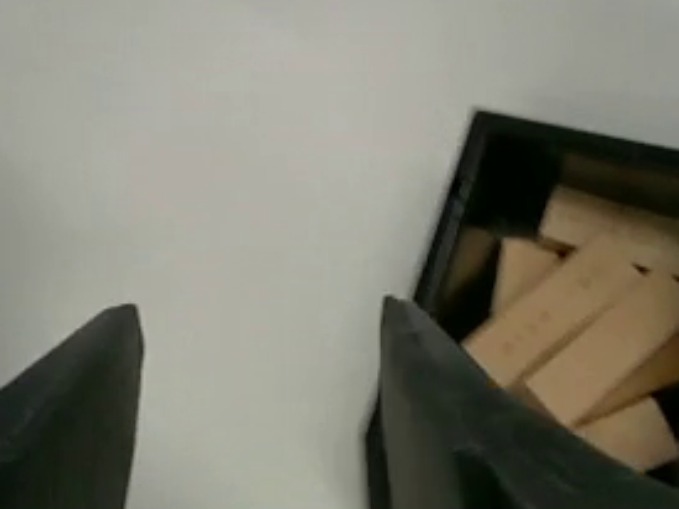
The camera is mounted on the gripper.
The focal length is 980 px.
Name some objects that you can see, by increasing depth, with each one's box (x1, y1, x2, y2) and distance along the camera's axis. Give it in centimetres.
wooden block: [464, 237, 642, 388], 39.2 cm
wooden block: [439, 227, 496, 304], 39.2 cm
wooden block: [491, 237, 560, 314], 41.1 cm

